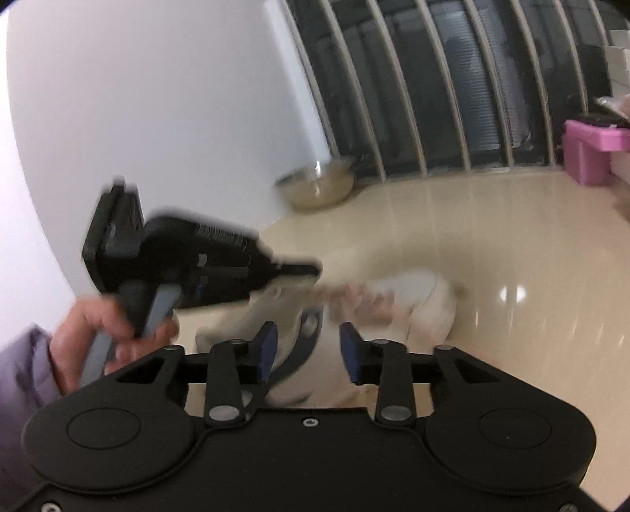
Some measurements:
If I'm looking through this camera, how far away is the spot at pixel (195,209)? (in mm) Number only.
584
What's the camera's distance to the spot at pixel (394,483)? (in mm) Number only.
37
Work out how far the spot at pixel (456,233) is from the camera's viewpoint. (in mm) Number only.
416
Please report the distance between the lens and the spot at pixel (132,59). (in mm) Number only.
414
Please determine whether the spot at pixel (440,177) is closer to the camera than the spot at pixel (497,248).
no
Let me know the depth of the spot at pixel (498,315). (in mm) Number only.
236
